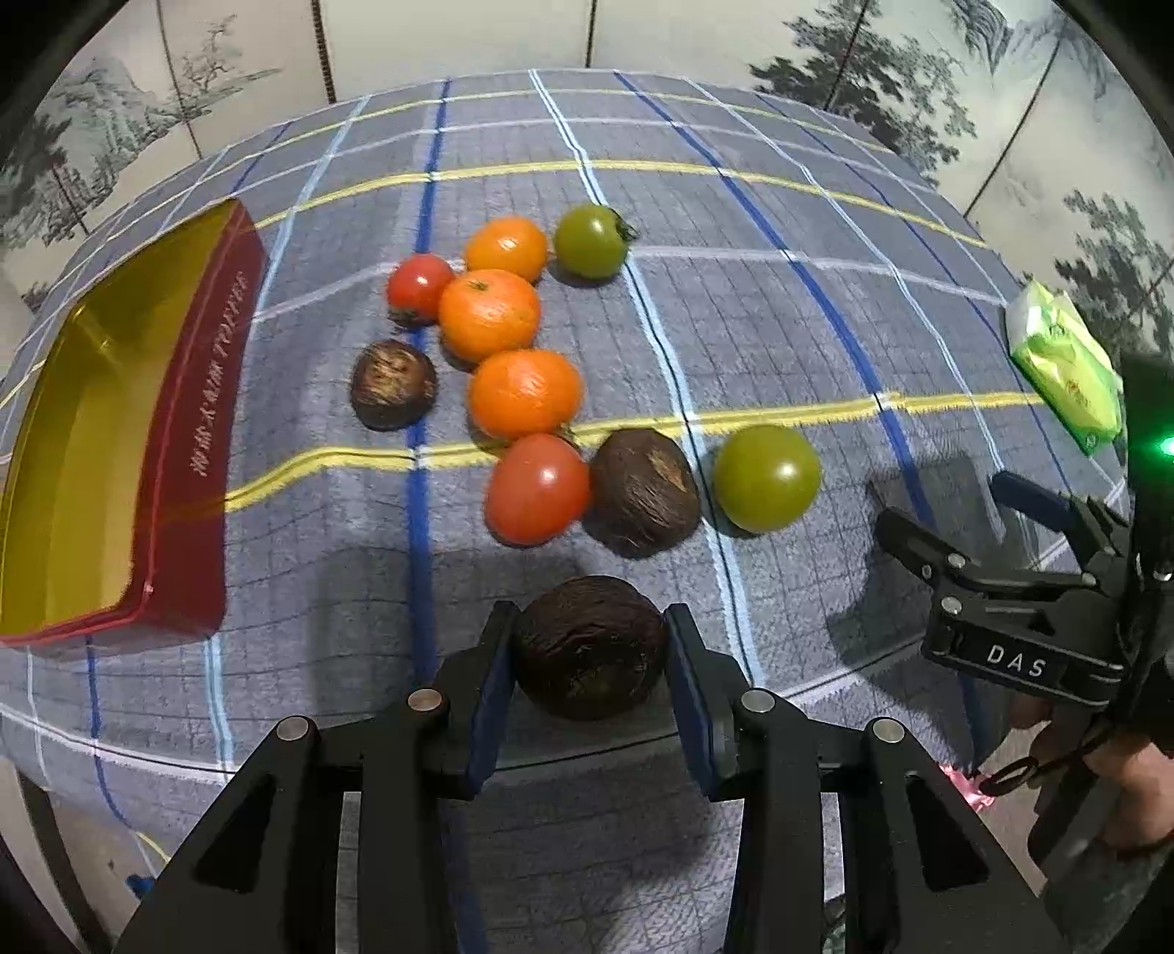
> Can you tell how far the green fruit at (768,468) is from the camera (centimetres)? Use a full sentence.
The range from the camera to the green fruit at (768,468) is 13.0 cm.
> How far is the small red tomato at (540,485) from the big dark fruit at (588,643) (centimetres)? Use a full sentence.
The distance separating the small red tomato at (540,485) and the big dark fruit at (588,643) is roughly 4.7 cm.
> Would a ruler show the small red tomato at (540,485) as wider than 7.4 cm? Write 1 for yes and 0 for no.
0
> Which is nearer in depth, the small red tomato at (540,485) or the big dark fruit at (588,643)? Use a full sentence.
Comparing the small red tomato at (540,485) with the big dark fruit at (588,643), the nearer to the camera is the big dark fruit.
